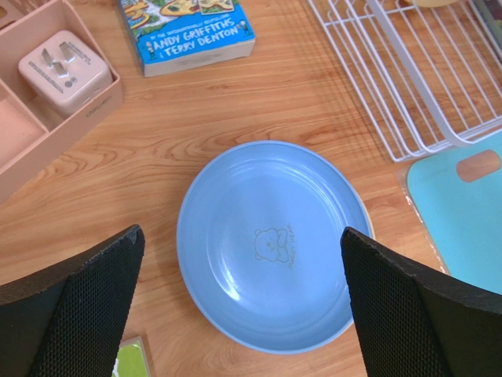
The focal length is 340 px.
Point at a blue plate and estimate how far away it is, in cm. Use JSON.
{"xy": [273, 252], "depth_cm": 34.4}
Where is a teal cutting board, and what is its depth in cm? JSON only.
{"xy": [500, 219], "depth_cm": 43.5}
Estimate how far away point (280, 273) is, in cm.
34.0
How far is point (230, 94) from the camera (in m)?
0.394
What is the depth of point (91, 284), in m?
0.098
